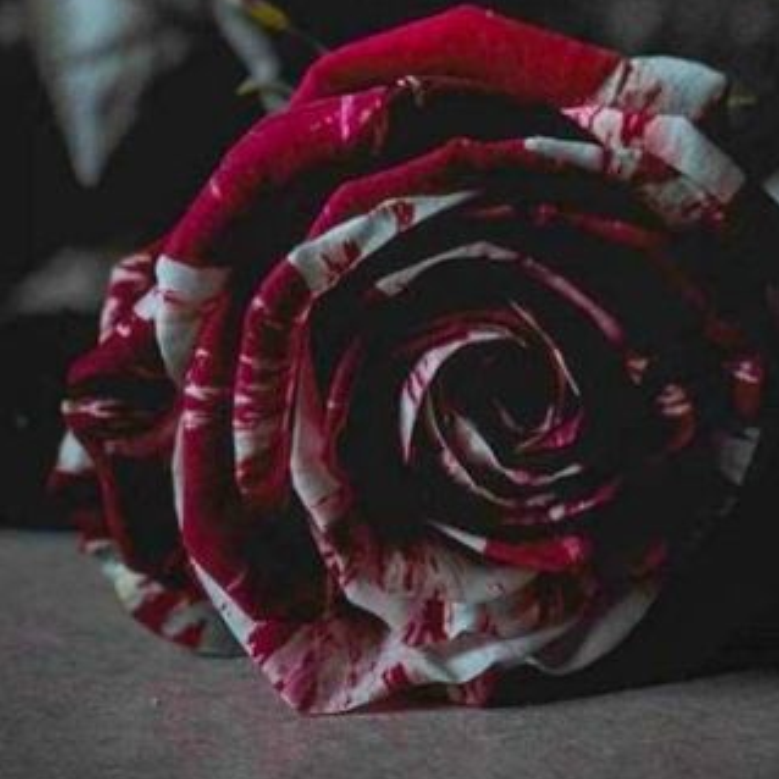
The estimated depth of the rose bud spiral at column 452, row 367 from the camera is 34.7cm.
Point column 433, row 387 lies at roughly 34.6cm from the camera.
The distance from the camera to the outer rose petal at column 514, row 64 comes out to 35.3cm.
